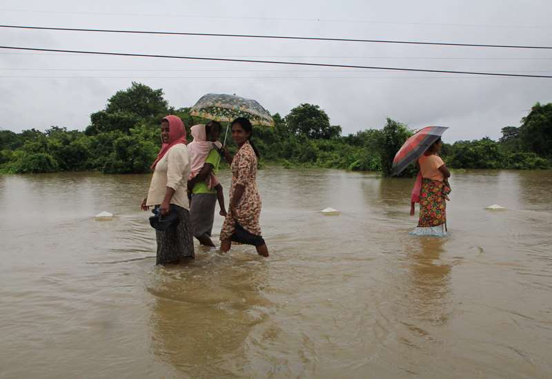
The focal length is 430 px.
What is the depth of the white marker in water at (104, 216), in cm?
839.1
